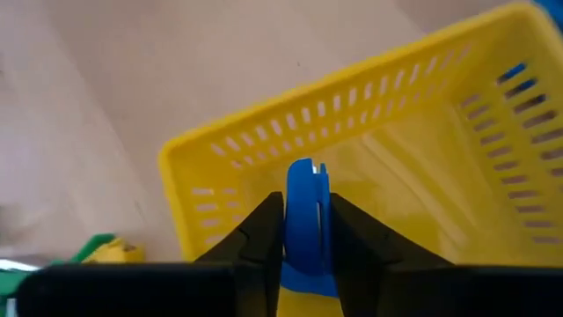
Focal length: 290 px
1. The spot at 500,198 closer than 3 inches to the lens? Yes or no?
No.
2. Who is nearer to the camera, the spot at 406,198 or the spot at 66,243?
The spot at 406,198.
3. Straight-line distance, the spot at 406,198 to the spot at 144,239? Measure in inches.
6.1 inches.
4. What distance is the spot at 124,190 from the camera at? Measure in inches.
7.1 inches.
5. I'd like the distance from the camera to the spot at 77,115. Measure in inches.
7.7 inches.
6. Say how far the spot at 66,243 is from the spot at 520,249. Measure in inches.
10.2 inches.
